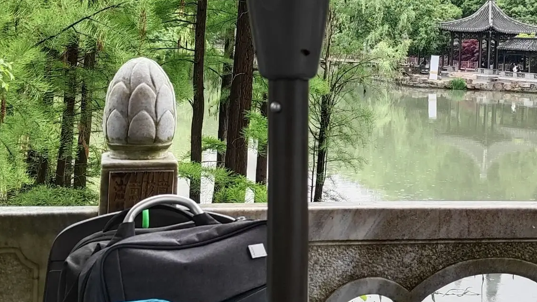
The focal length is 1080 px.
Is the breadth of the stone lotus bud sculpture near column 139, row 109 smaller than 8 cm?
nope
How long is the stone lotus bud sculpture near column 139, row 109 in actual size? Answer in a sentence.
Lengthwise, the stone lotus bud sculpture near column 139, row 109 comes in at around 28 cm.
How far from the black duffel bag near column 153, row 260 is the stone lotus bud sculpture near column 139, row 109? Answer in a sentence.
The estimated distance from the black duffel bag near column 153, row 260 to the stone lotus bud sculpture near column 139, row 109 is 134 cm.
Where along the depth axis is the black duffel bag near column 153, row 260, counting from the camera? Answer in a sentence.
Relative to the camera, the black duffel bag near column 153, row 260 sits at a depth of 168 cm.
